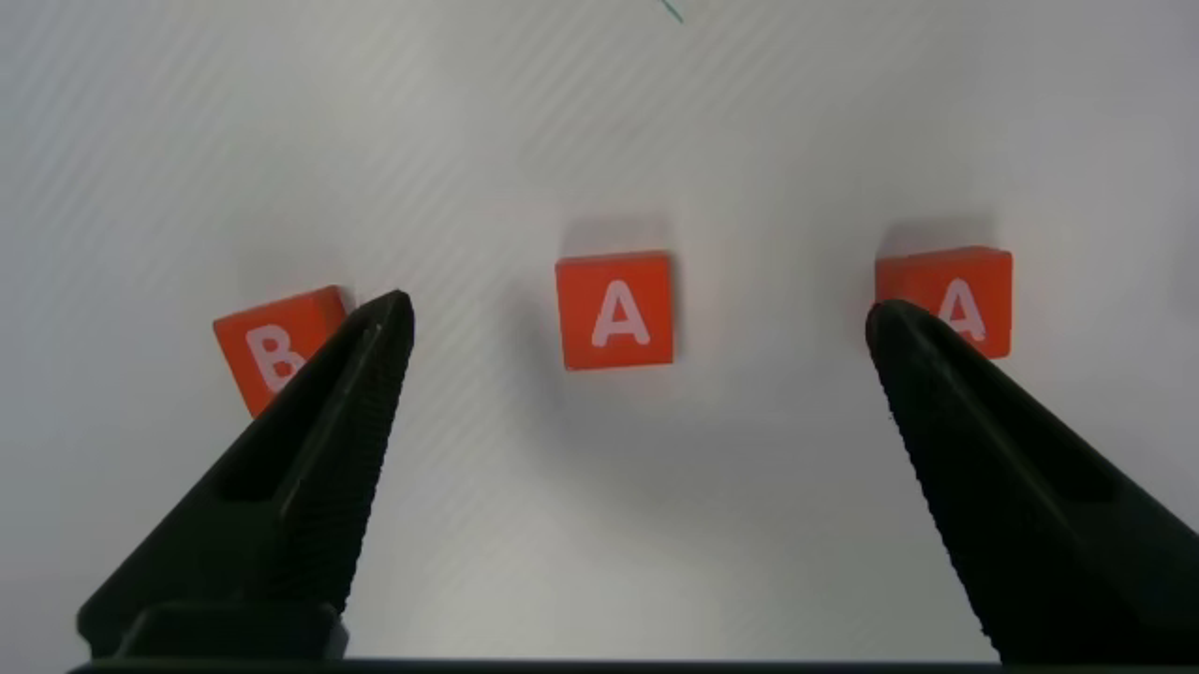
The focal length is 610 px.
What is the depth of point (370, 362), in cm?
10.2
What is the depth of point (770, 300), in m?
0.17
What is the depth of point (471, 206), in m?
0.17
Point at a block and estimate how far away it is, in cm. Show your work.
Pixel: (615, 311)
Edge pixels: (559, 314), (671, 306)
Apparent span = √((671 - 559)² + (314 - 306)²) = 112 px
Physical span ≈ 3.0 cm
Depth = focal length × physical span / apparent span = 610 × 3.0 / 112 = 16.3 cm
